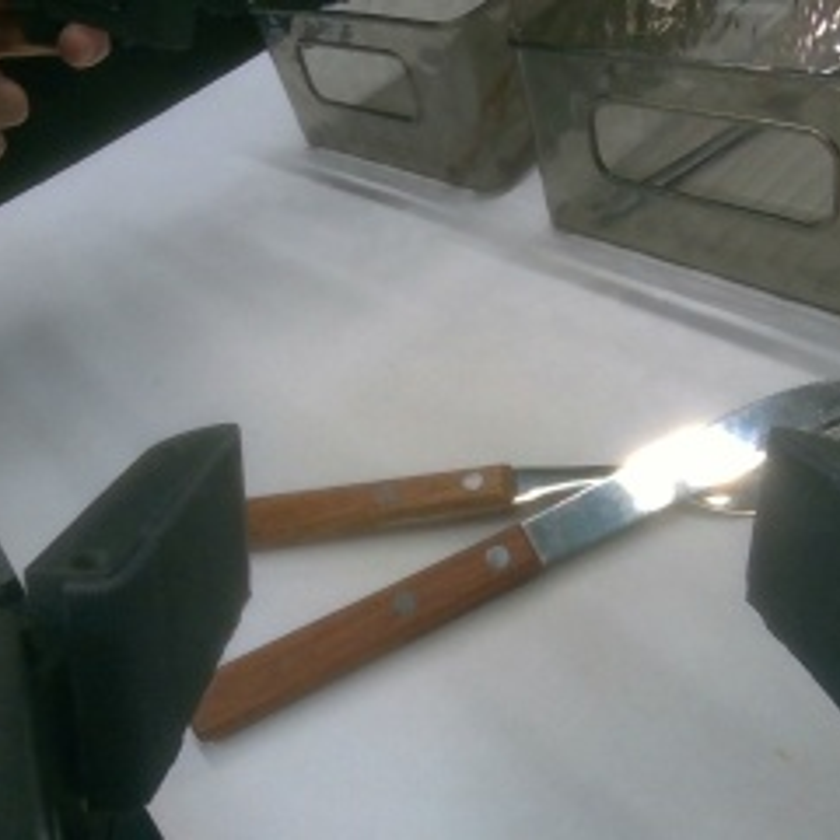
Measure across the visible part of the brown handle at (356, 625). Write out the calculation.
Actual span ≈ 1.5 cm
Endpoints: (347, 606), (374, 659)
Apparent span = sqrt((374 - 347)^2 + (659 - 606)^2) = 59 px
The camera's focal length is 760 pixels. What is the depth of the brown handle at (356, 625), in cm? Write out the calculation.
Distance from the camera = focal length * actual span / apparent span = 760 * 1.5 / 59 = 19.3 cm
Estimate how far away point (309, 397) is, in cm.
28.0
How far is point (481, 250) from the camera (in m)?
0.313
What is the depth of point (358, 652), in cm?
19.4
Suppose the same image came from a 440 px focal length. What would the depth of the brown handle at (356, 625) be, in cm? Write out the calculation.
Distance from the camera = focal length * actual span / apparent span = 440 * 1.5 / 59 = 11.2 cm
